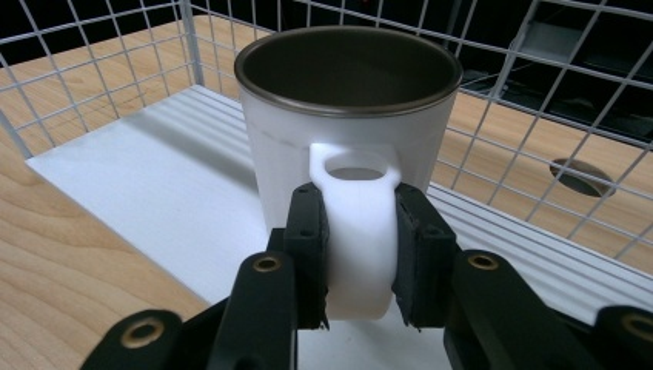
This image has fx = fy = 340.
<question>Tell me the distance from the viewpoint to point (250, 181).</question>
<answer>225 mm</answer>
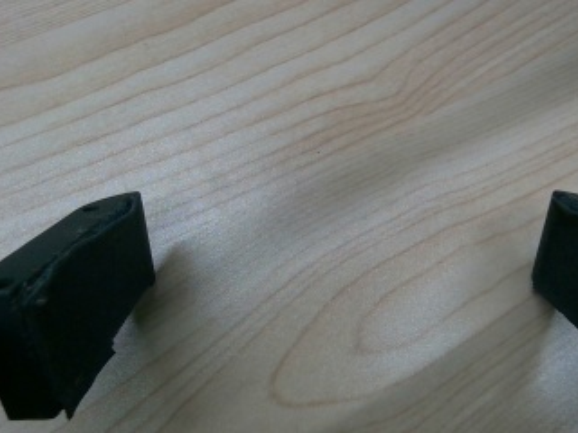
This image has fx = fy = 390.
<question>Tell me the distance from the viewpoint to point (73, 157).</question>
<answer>110 mm</answer>
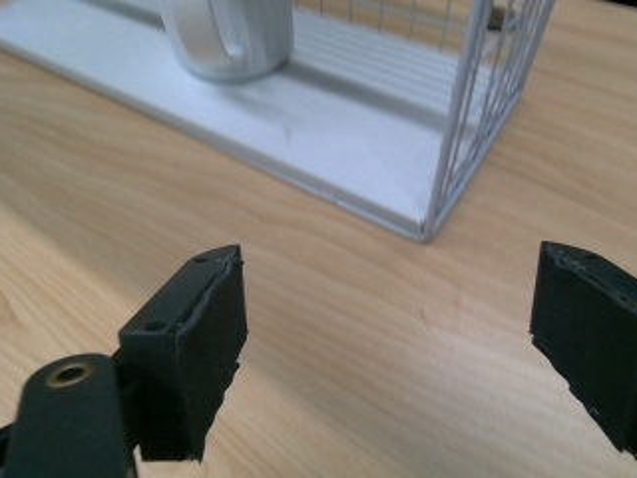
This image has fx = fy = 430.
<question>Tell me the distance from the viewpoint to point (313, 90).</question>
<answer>278 mm</answer>
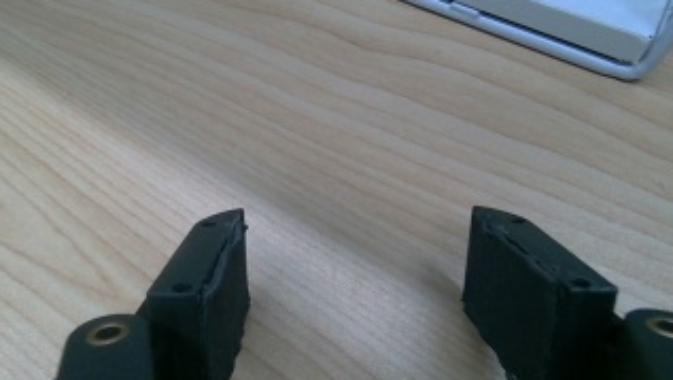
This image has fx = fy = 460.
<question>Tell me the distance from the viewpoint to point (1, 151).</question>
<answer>129 mm</answer>
